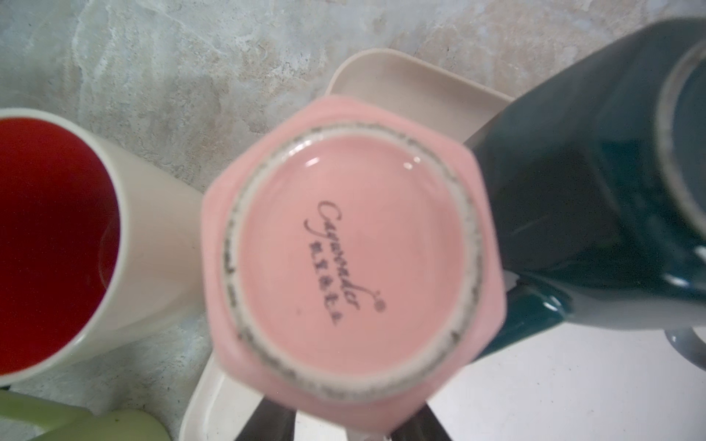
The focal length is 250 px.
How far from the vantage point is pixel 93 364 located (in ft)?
0.502

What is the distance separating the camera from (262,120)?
0.170m

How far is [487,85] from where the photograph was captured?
171 millimetres

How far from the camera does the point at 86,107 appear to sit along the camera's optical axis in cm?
17.2

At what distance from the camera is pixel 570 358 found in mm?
149

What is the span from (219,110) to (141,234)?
0.389 feet

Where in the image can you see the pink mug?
(344, 259)

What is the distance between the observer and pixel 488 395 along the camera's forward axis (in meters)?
0.147

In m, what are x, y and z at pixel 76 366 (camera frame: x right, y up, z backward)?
(-0.165, -0.076, -0.153)

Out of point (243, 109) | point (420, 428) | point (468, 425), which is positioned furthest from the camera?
point (243, 109)

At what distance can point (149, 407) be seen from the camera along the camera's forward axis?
15.0 centimetres

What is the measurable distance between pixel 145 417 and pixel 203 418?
33 millimetres

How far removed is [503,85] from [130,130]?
259mm

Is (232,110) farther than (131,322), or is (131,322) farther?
(232,110)

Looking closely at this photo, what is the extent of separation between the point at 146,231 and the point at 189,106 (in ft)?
0.402

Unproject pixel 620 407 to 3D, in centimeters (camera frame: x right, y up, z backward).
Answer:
(16.7, -9.5, -14.6)

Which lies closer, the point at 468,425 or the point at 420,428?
the point at 420,428

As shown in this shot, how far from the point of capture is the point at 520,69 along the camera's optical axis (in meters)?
0.173
